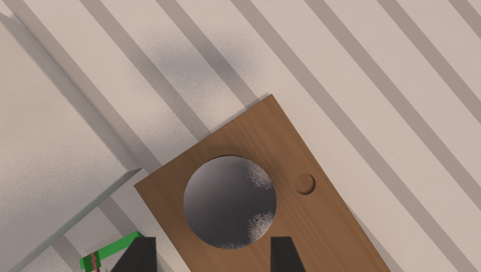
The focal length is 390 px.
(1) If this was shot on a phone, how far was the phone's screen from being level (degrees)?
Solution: 3 degrees
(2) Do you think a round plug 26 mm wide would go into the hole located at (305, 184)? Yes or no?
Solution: no
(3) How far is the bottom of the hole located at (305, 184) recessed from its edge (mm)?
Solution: 8 mm
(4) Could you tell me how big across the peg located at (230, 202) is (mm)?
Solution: 54 mm
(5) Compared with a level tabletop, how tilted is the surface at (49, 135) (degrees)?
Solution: 0 degrees
